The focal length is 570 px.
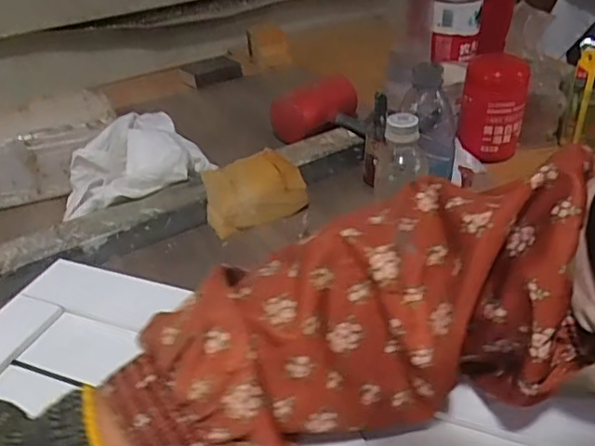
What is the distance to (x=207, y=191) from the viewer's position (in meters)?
0.69

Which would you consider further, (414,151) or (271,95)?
(271,95)

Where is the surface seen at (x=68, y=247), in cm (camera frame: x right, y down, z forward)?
(-25.6, 2.8, 63.7)

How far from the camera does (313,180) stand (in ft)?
2.52

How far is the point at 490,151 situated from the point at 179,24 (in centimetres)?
75.6

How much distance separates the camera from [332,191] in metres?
0.77

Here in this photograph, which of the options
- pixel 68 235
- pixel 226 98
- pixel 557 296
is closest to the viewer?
pixel 557 296

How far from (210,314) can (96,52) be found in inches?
44.50

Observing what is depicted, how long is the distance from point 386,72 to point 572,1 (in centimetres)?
83.5

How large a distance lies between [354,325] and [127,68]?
1172 mm

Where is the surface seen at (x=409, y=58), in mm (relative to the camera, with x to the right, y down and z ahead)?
(196, -289, 1006)

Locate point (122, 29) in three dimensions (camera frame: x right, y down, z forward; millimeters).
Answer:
(-366, -404, 1206)

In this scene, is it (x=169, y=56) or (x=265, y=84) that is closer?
(x=265, y=84)

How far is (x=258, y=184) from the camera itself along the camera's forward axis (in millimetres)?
661

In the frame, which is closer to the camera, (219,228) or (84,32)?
(219,228)

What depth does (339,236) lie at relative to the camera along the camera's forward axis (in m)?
0.26

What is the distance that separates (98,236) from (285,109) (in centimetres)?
34.0

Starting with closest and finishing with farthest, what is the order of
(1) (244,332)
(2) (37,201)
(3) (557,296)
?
1. (3) (557,296)
2. (1) (244,332)
3. (2) (37,201)

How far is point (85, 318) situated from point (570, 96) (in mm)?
774

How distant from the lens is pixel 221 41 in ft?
4.11

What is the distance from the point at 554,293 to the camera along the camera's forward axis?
0.21m

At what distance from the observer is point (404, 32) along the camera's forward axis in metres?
0.97

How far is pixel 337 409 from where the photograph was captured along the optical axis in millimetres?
260
